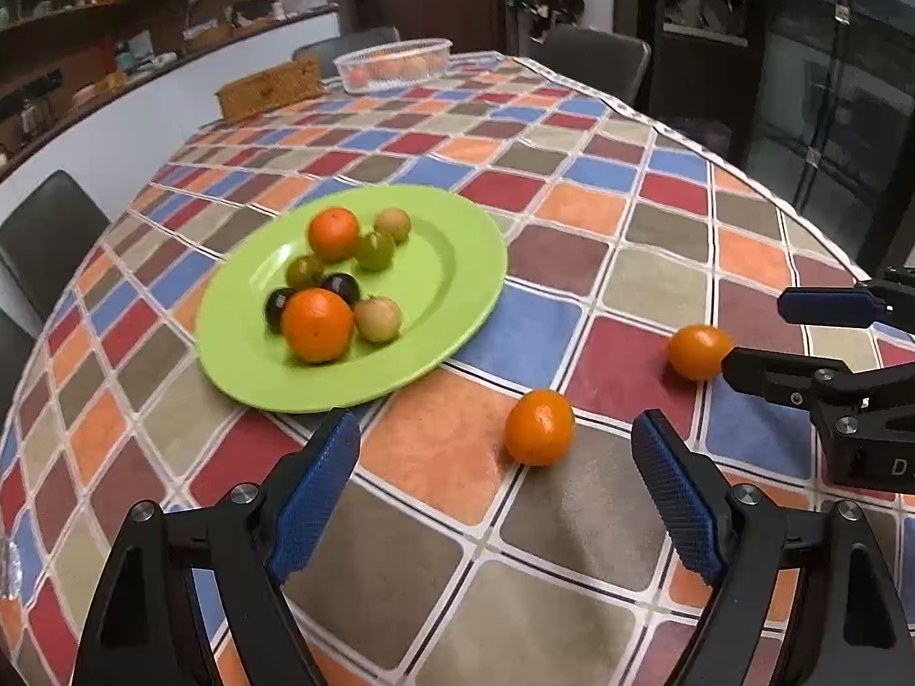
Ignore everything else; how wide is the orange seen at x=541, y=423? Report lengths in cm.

I'd say 2.9 centimetres.

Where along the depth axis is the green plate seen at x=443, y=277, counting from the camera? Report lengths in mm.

The green plate seen at x=443, y=277 sits about 255 millimetres away.

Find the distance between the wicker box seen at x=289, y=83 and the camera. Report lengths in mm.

The depth is 710 millimetres.

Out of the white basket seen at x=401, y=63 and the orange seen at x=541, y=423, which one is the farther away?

I'd go with the white basket.

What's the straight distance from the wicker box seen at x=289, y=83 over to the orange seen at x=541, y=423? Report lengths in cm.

~91.7 centimetres

